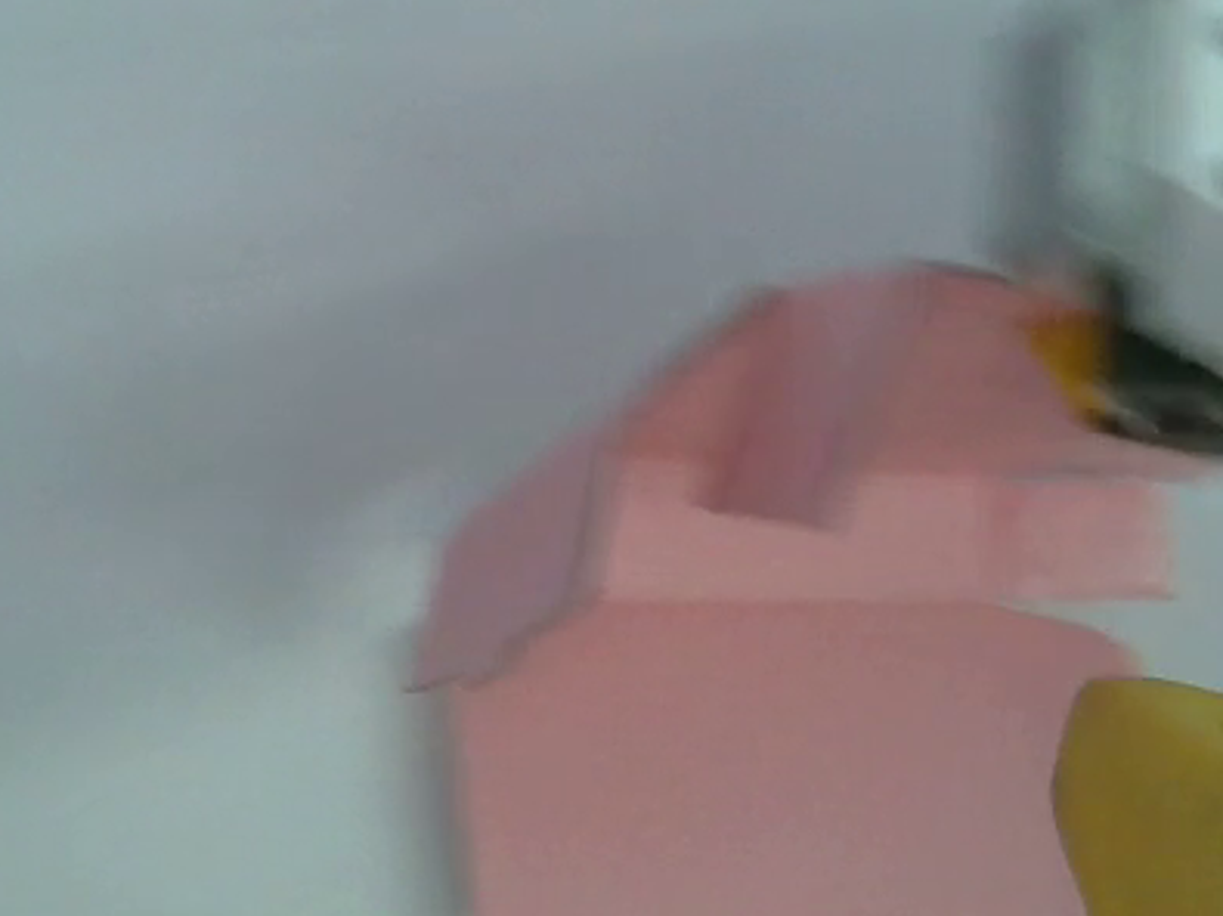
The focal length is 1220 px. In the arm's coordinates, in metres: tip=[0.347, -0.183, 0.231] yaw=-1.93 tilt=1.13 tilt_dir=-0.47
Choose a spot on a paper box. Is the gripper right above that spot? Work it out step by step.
Paper box: pixel (753, 710)
Where the gripper would land: below the picture
Error right in the picture ≈ 0.127 m
Error up in the picture ≈ 0.080 m
Picture right, in the arm's axes = (cos(yaw), sin(yaw)) = (cos(-1.93), sin(-1.93)) = (-0.352, -0.936)
Picture up, in the arm's axes = (-sin(yaw), cos(yaw)) = (0.936, -0.352)
Move = error right × picture right + error up × picture up = 0.127 × (-0.352, -0.936) + 0.080 × (0.936, -0.352) = (0.030, -0.147) m
Target = tip + move = (0.347, -0.183) + (0.030, -0.147) = (0.377, -0.330) m
Distance to move = √(0.030² + (-0.147)²) = 0.150 m
Lined up (within 0.02 m)? 0.150 ≥ 0.02, so no
